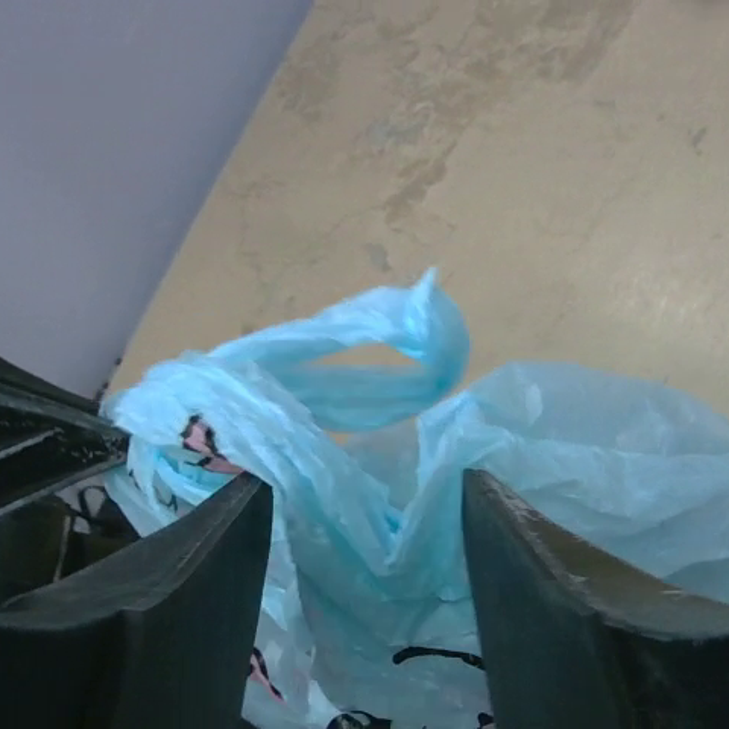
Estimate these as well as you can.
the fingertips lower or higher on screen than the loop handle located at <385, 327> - lower
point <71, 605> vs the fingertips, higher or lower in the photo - lower
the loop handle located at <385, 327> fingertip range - 63 mm
